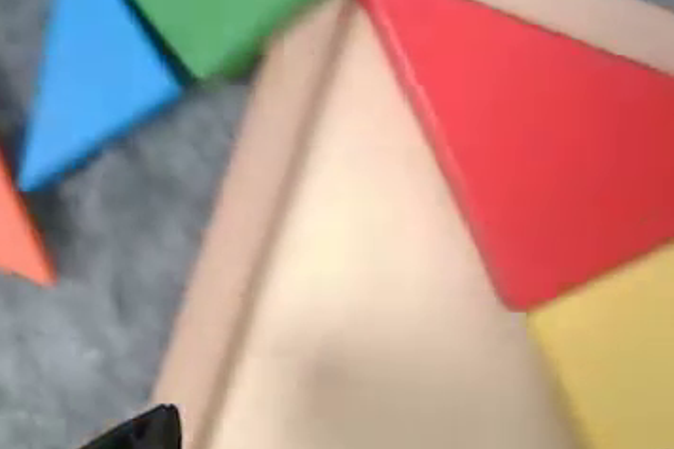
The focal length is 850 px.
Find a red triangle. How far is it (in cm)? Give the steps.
Location: (584, 156)
Edge pixels: (506, 302), (599, 52)
Apparent size = √((599 − 506)² + (302 − 52)²) = 267 px
Real size ≈ 4.8 cm
Depth = focal length × real size ÷ apparent size = 850 × 4.8 ÷ 267 = 15.3 cm
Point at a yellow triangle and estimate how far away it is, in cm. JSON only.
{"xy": [667, 353], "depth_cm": 16.6}
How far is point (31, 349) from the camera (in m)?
0.16
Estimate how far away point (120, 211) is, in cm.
16.3
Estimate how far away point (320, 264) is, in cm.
16.4
